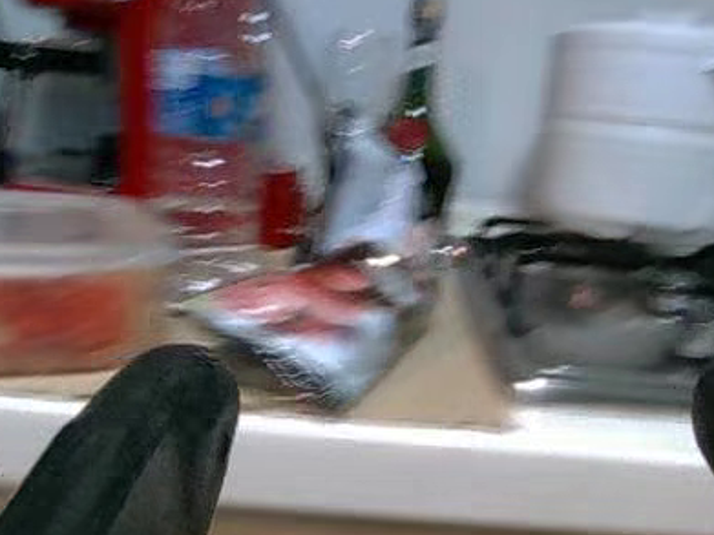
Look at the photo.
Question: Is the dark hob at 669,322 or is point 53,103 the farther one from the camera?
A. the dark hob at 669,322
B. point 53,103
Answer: B. point 53,103

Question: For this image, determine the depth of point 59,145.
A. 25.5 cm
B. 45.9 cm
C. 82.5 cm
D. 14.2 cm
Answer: C. 82.5 cm

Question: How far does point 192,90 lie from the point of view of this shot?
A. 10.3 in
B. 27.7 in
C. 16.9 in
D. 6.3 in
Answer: C. 16.9 in

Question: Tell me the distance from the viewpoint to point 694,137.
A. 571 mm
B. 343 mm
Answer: A. 571 mm

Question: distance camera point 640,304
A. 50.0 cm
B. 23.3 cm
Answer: A. 50.0 cm

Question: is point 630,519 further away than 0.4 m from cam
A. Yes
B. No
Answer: B. No

